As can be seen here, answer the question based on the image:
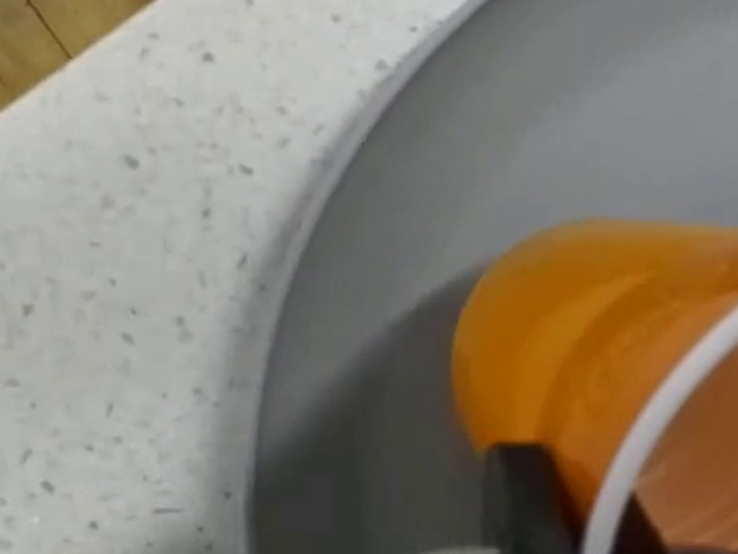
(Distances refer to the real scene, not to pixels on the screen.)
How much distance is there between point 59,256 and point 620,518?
156 mm

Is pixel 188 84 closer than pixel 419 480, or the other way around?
pixel 188 84

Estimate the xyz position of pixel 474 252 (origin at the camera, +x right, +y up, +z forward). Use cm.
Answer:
(2.3, 0.5, 27.7)

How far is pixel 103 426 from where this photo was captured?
0.895 feet

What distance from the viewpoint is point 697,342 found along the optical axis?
0.144 m

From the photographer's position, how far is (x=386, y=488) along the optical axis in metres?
0.283

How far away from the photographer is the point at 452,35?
26.0cm

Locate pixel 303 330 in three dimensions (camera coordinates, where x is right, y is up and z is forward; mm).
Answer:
(-14, -11, 265)

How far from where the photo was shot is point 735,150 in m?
0.286

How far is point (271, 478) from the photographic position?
268 millimetres

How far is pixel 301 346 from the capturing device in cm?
26.5

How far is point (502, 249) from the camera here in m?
0.278

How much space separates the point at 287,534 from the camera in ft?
0.896

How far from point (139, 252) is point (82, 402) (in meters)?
0.035

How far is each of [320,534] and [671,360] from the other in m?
0.147

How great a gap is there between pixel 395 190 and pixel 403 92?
20mm

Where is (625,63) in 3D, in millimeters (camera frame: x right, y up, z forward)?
(54, 45, 276)

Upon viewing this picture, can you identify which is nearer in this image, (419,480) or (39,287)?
(39,287)

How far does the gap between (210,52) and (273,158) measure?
0.082ft

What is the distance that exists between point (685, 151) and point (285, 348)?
3.86 inches
